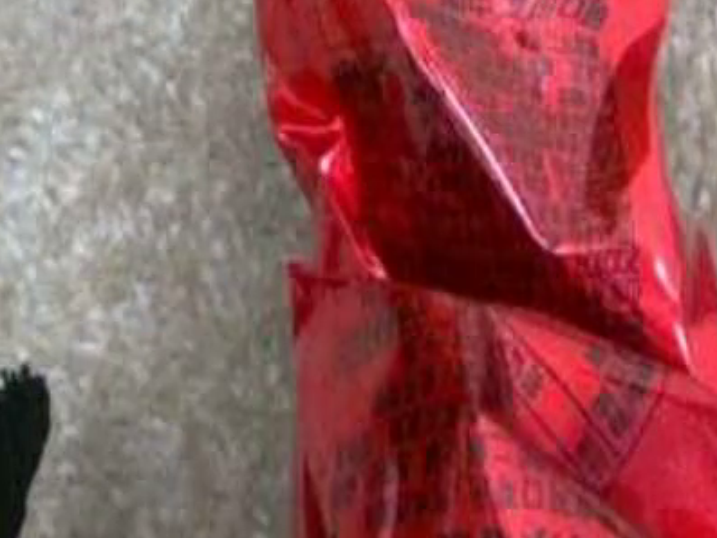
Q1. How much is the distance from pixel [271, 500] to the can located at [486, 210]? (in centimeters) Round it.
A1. Estimated: 5 centimeters.

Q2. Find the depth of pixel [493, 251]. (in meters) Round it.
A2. It's about 0.09 meters away.

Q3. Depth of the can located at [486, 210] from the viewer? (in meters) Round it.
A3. Roughly 0.09 meters.

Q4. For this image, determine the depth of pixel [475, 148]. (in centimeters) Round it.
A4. 9 centimeters, roughly.

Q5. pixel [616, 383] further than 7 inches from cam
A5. nope

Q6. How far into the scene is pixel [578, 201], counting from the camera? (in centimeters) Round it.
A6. Roughly 9 centimeters from the viewpoint.

